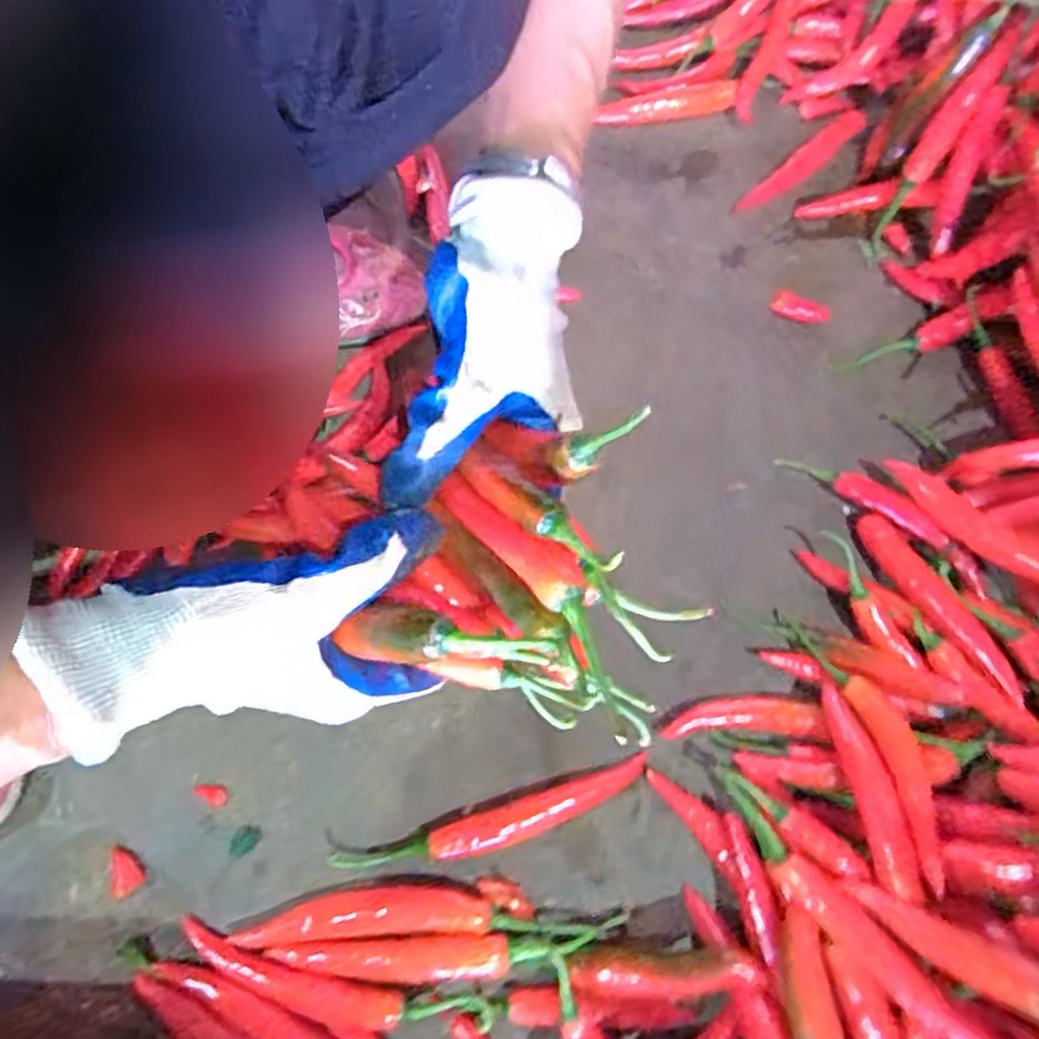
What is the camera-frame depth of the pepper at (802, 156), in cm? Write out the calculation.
Edge pixels: (745, 211), (863, 112)
True size parallel to the image plane ≈ 12.6 cm
Size in the image = √((863 - 745)² + (211 - 112)²) = 154 px
Focal length ≈ 750 px
Depth = focal length · true size / size in the image = 750 · 12.6 / 154 = 61.4 cm
